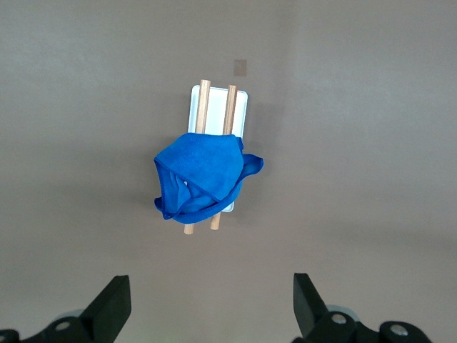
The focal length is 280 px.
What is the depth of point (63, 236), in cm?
58.9
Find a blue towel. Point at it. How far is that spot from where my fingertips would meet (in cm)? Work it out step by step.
Where the fingertips would meet: pixel (213, 279), depth ≈ 16.4 cm
Blue towel: pixel (202, 169), depth ≈ 41.5 cm
Forward = object depth - fingertip depth = 41.5 - 16.4 = 25.1 cm
Right of the fingertips ≈ -3.2 cm
Down from the fingertips ≈ -7.0 cm
Total distance = sqrt(forward^2 + right^2 + down^2) = sqrt(25.1^2 + (-3.2)^2 + (-7.0)^2) = 26.3 cm
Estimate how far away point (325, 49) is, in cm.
51.7
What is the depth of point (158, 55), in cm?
51.7
